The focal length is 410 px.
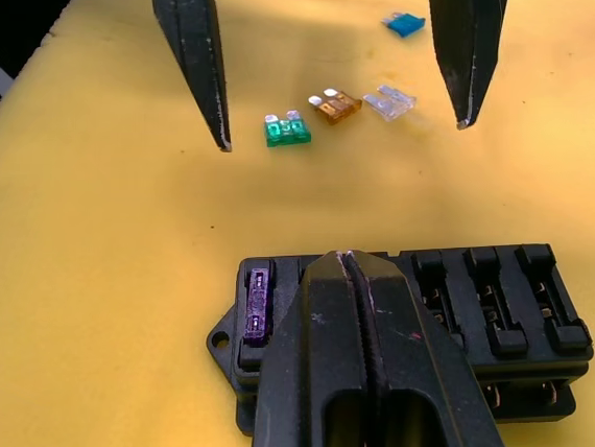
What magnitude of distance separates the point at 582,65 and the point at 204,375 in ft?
0.737

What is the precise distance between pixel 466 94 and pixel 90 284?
0.429ft

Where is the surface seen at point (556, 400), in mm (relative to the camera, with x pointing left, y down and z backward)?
(-71, 48, -106)

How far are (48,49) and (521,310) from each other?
0.227m

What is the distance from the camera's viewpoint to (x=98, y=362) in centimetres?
11.7

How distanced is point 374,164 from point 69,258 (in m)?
0.115

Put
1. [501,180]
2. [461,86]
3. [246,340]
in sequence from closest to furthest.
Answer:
[246,340] < [461,86] < [501,180]

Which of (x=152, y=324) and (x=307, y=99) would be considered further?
(x=307, y=99)

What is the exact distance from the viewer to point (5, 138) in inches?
6.44

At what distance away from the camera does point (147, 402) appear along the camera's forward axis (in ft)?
0.369

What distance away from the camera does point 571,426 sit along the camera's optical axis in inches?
4.34

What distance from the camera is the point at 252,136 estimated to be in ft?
0.549

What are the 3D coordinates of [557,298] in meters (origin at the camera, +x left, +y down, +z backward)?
(-0.071, 0.020, -0.106)

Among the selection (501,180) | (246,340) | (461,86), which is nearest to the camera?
(246,340)

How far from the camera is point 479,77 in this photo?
11.4cm

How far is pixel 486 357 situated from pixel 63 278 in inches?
5.06

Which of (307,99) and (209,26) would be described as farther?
(307,99)

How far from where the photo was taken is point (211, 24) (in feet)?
0.339

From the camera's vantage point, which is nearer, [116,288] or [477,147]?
[116,288]

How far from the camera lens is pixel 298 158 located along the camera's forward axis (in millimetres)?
162

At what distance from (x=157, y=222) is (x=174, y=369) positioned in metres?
0.052

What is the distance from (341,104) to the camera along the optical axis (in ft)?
0.566

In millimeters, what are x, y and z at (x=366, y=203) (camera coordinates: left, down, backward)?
(-26, -8, -150)
